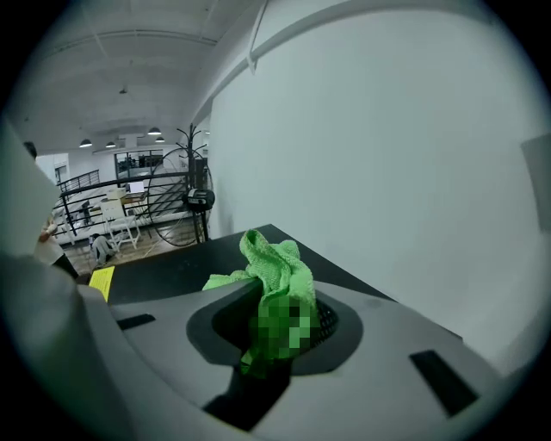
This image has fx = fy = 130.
hey which is further back, point (275, 229) or point (247, 205)
Reply in plain English. That would be point (247, 205).
Which lies at a shorter distance from the camera: point (152, 207) or the green cloth at (274, 263)? Reply in plain English. The green cloth at (274, 263) sits closer.
How much more depth does point (260, 98) have than point (385, 201), in centimeters? No need to be exact. Reply in plain English. Close to 31 cm.
Point (263, 221) nearer to the lens than point (336, 186)? Write 1 for yes and 0 for no. 0
how far is point (263, 221) from the green cloth at (274, 263) in real life
In centimeters, please. No need to be exact. Reply in plain English. About 70 cm, straight-line.
Report the point-to-point distance between point (385, 201) and point (247, 205). In centimeters, please. No need to be exact. Reply in plain English. It comes to 79 cm.
